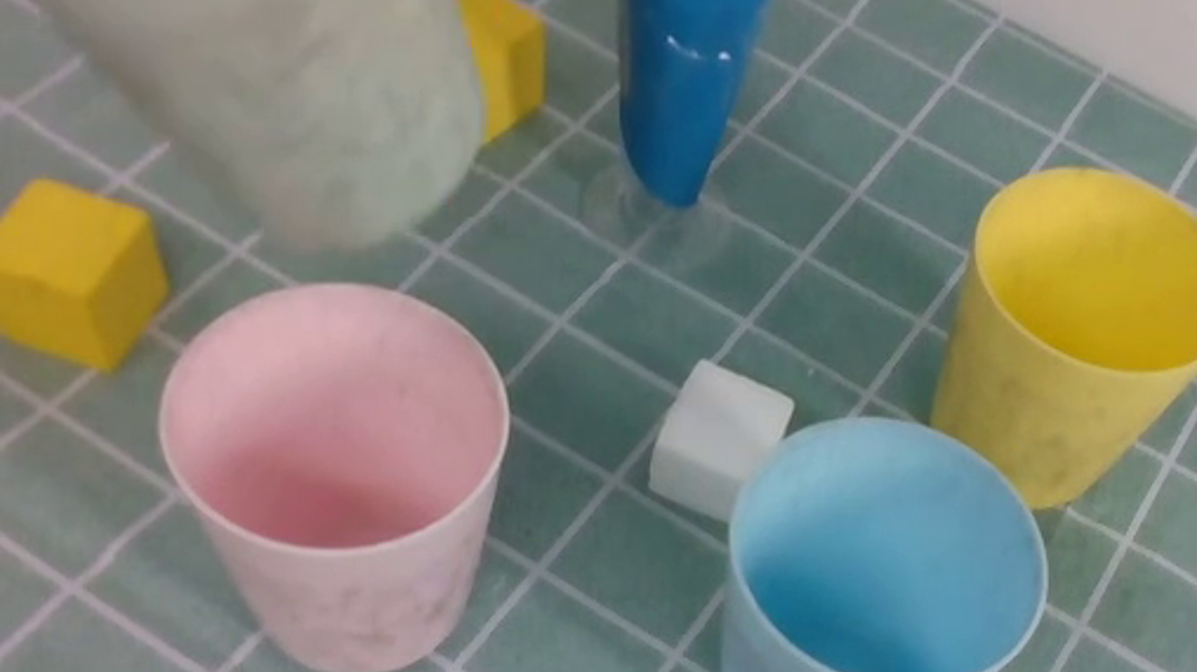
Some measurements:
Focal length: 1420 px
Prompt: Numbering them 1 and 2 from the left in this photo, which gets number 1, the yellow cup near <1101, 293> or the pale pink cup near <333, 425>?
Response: the pale pink cup

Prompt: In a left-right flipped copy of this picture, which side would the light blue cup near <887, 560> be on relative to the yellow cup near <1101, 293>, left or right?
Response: right

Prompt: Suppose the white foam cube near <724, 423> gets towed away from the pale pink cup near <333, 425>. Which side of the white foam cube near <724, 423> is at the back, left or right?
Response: left

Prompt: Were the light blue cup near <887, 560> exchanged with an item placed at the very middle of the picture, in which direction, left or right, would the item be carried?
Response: right

